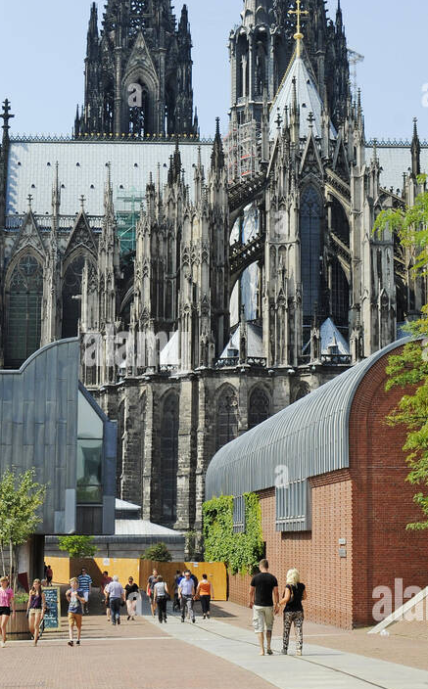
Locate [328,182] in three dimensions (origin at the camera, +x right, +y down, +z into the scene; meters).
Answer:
(7.00, -9.92, 77.81)

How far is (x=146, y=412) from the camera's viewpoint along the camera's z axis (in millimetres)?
72981

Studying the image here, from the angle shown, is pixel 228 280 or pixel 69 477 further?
pixel 228 280

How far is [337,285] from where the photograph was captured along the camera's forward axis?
77.3 meters

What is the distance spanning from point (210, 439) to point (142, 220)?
15.8 m

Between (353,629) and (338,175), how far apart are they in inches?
2135

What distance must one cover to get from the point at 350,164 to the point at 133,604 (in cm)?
4796

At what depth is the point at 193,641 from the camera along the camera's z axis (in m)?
25.1

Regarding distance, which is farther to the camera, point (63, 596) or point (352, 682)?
point (63, 596)

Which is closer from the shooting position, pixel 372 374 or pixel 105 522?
pixel 372 374

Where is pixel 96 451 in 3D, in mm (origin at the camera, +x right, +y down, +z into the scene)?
(-4549, 4154, 48180)

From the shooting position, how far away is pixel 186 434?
235 ft

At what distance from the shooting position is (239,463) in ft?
156

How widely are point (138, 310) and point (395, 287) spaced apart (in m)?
15.9

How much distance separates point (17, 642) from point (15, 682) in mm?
10271

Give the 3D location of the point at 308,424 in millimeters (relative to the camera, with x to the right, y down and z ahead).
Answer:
(2473, 2108, 33126)

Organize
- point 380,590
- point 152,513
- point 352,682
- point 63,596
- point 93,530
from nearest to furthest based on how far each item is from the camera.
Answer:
point 352,682 → point 380,590 → point 63,596 → point 93,530 → point 152,513

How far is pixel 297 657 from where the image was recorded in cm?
1967

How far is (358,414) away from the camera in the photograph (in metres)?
28.5

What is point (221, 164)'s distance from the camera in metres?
75.7

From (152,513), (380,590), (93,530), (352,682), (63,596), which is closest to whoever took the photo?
(352,682)

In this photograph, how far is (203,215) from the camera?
7373 cm

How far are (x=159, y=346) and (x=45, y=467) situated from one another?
32203 millimetres
